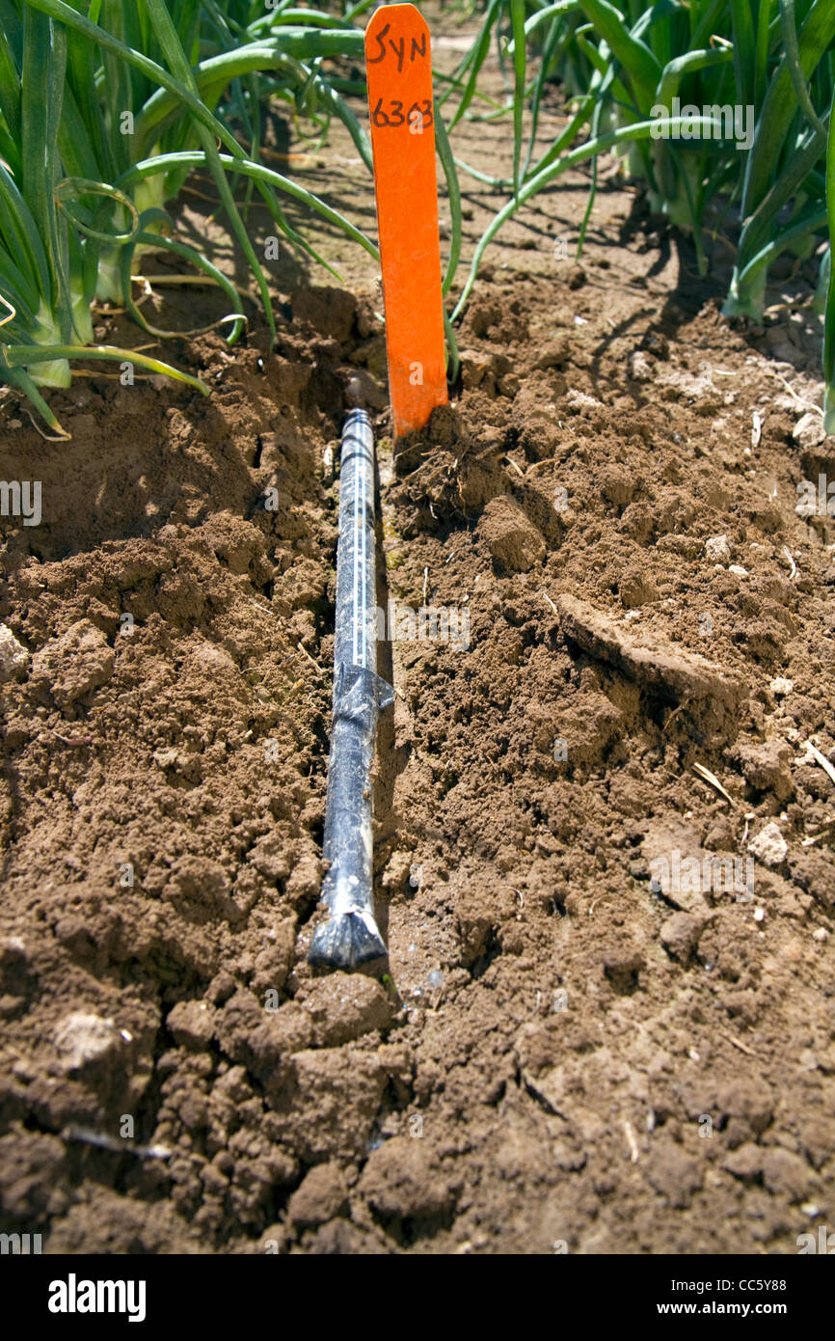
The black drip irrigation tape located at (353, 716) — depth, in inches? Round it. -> About 19 in from the camera.
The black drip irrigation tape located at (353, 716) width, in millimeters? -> roughly 17 mm
